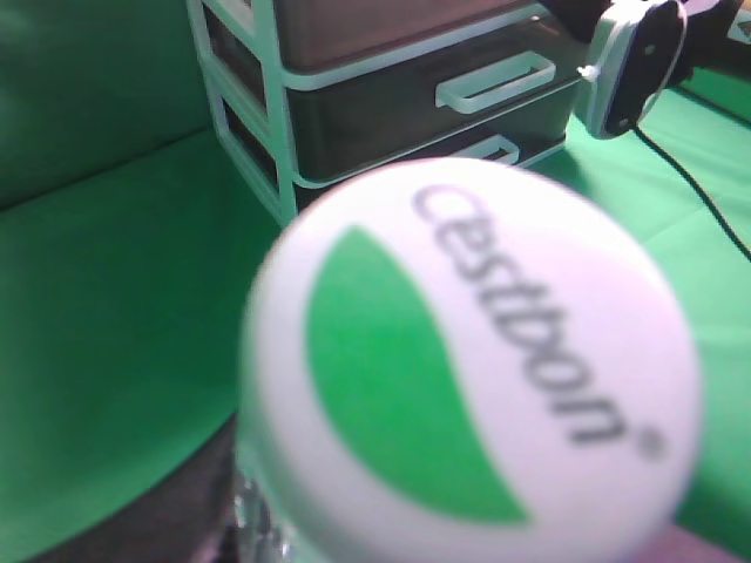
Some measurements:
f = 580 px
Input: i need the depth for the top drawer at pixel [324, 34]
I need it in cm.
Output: The depth is 37.6 centimetres.
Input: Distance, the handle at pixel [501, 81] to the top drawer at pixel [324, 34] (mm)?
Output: 178 millimetres or so.
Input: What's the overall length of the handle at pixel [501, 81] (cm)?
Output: Looks like 10.7 centimetres.
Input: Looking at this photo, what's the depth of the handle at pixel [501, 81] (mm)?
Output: It's 487 millimetres away.
